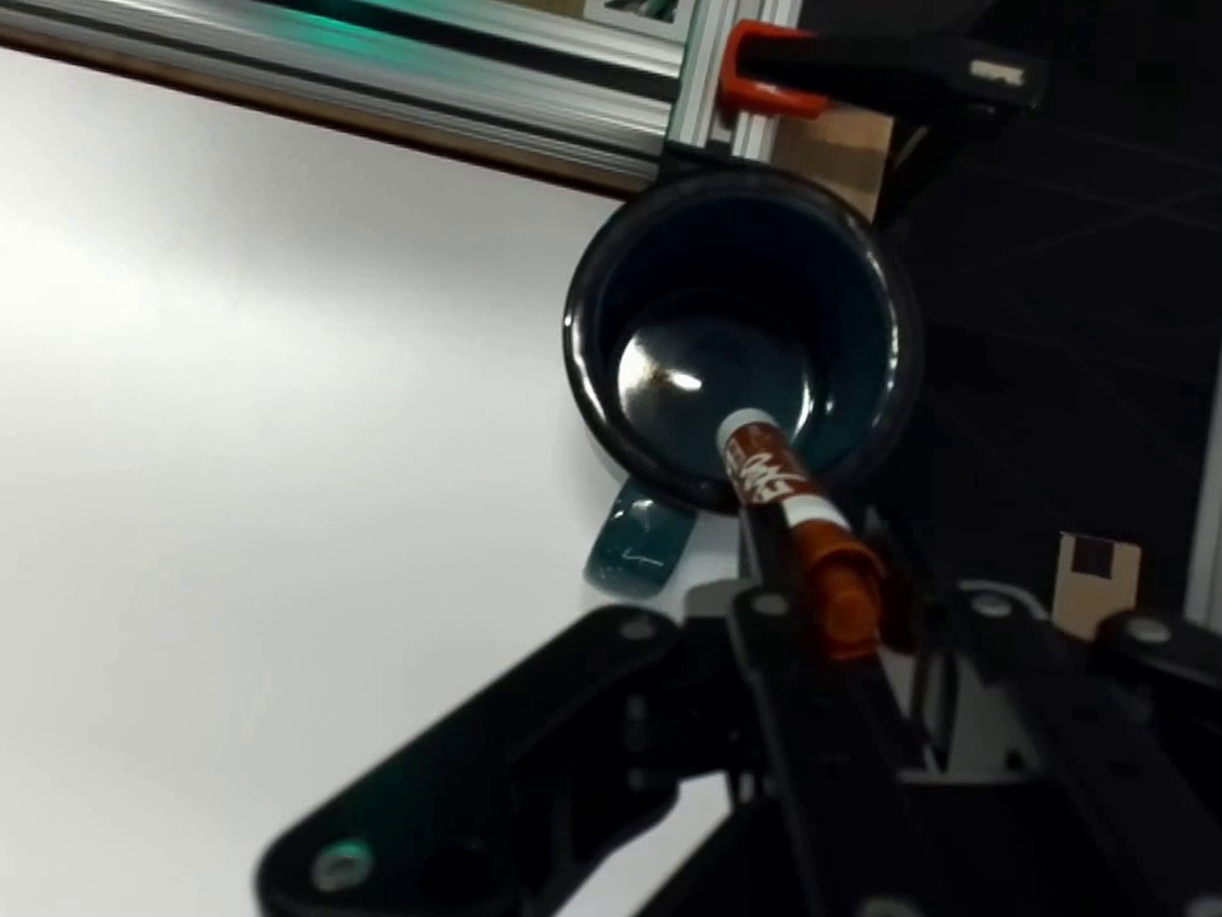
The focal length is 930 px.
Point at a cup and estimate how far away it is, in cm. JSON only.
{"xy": [741, 294], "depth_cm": 33.2}
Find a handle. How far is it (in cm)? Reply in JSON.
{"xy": [639, 545], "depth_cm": 27.7}
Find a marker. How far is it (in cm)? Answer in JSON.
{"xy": [769, 475], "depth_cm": 18.9}
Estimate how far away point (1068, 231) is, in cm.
119.1
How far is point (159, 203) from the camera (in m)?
0.35
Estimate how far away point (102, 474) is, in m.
0.34
